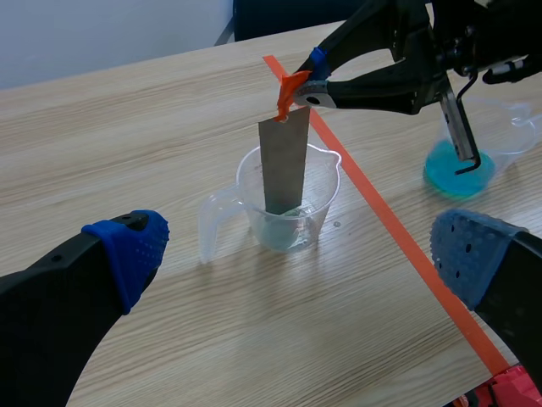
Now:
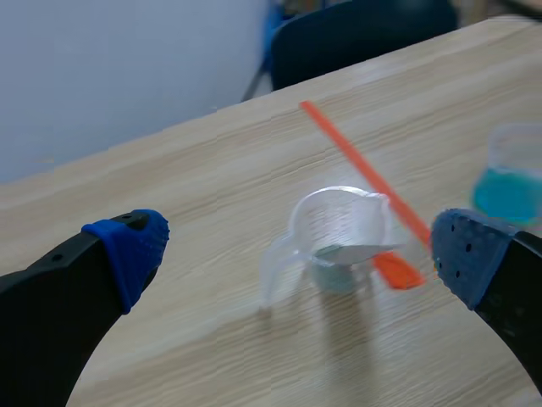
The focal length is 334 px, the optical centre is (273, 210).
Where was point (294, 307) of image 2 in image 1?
[236, 264]
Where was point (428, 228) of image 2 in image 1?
[379, 193]
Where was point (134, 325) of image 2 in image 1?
hidden
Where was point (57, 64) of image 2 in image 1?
out of view
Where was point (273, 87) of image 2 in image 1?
[235, 39]
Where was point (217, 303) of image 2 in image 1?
hidden
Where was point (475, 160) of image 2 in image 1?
[429, 133]
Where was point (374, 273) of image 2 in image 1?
[321, 235]
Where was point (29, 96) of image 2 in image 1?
out of view
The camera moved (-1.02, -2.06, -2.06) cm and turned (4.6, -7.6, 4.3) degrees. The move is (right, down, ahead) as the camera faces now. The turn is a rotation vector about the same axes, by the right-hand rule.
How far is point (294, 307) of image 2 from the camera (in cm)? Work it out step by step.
In image 1: (236, 264)
Lens distortion: small
Without the rotation = (236, 264) rotated by (-4.6, 7.6, -4.3) degrees = (285, 293)
Disparity in y = 293 − 307 = -14 px
Pixels from centre = 293 − 210 = 83 px
Depth = (focal length × move down − pixels from centre × move ahead) ÷ disparity = (334 × (-2.06) − 83 × (-2.06)) ÷ (-14) = (-688.04 − (-170.98)) ÷ (-14) = -517.06 ÷ (-14) = 36.9 cm
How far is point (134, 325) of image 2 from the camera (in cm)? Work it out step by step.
In image 1: hidden, so can't triangulate
Estimated depth ≈ 37.0 cm
